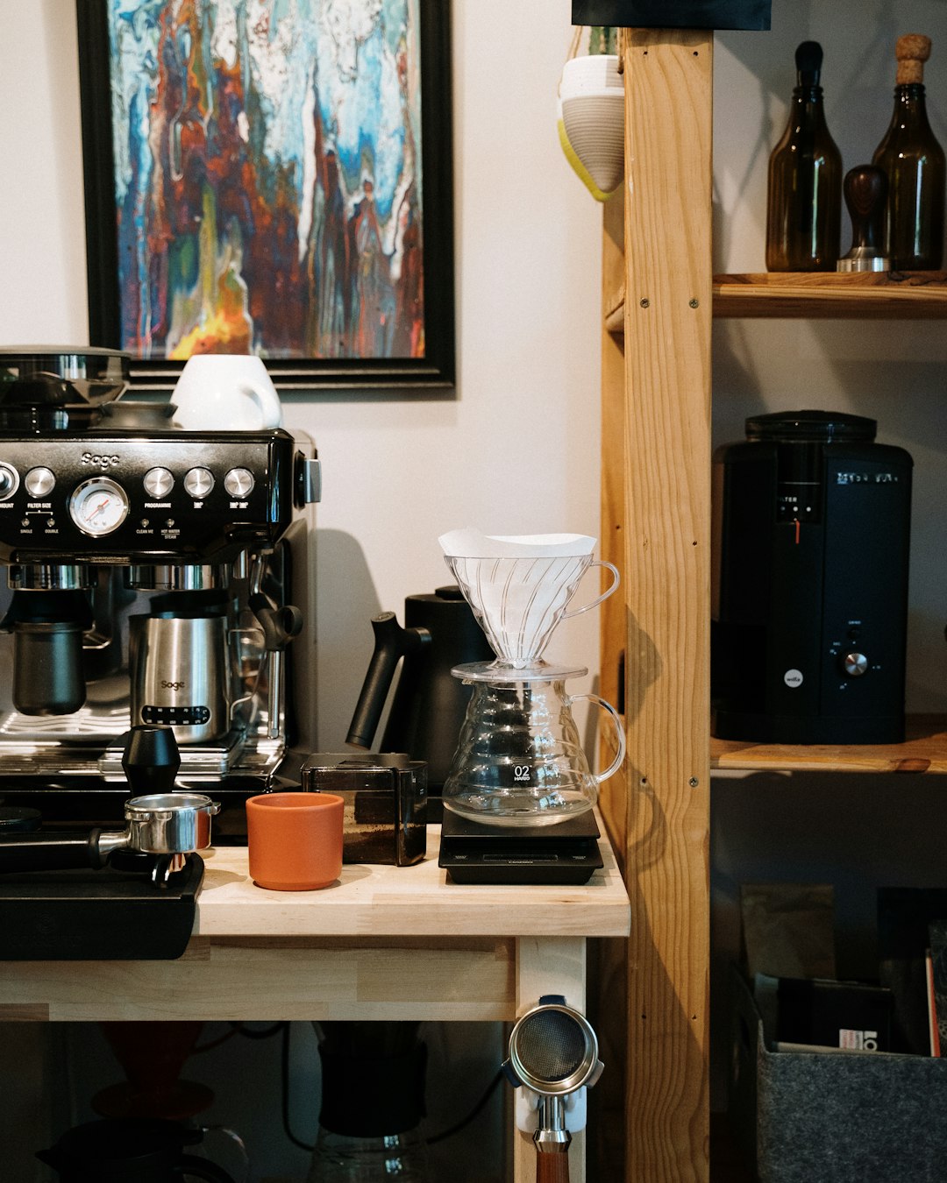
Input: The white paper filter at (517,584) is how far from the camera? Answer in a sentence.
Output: The distance between the lens and the white paper filter at (517,584) is 1.36m.
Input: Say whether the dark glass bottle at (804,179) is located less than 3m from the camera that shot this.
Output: Yes
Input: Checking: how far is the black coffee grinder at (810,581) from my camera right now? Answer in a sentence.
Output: In camera coordinates, the black coffee grinder at (810,581) has a depth of 1.44m.
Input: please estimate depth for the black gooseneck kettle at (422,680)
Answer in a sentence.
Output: From the viewpoint of this photo, the black gooseneck kettle at (422,680) is 1.47m away.
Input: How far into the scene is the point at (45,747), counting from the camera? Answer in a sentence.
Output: Judging by eye, the point at (45,747) is 1.43m from the camera.
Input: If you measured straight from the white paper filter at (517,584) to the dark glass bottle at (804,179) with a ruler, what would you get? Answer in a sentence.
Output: Between the white paper filter at (517,584) and the dark glass bottle at (804,179), the distance is 0.46m.
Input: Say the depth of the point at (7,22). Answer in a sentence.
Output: The picture puts the point at (7,22) at a depth of 1.66m.
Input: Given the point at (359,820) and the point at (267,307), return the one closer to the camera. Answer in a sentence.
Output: When the point at (359,820) and the point at (267,307) are compared by distance to the camera, the closer is the point at (359,820).
